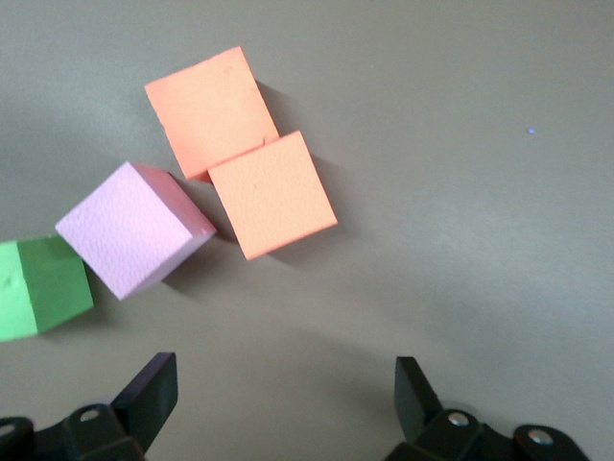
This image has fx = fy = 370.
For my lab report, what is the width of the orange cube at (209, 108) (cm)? 6.0 centimeters
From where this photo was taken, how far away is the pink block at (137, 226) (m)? 0.220 meters
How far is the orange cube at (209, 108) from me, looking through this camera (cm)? 22.0 centimeters
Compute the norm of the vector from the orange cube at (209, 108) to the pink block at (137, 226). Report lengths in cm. 8.2 centimeters
